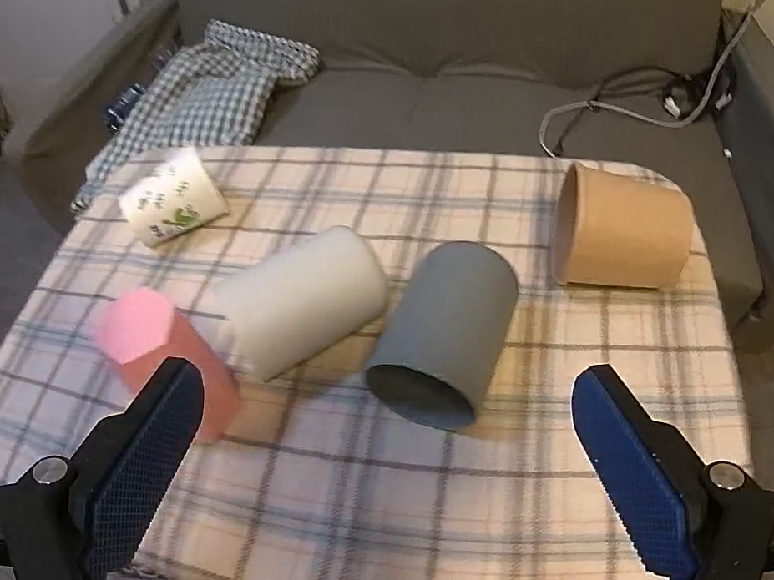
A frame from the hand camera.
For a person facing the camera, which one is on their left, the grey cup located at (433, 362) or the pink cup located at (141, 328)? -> the grey cup
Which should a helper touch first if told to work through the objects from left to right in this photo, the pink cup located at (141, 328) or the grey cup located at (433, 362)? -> the pink cup
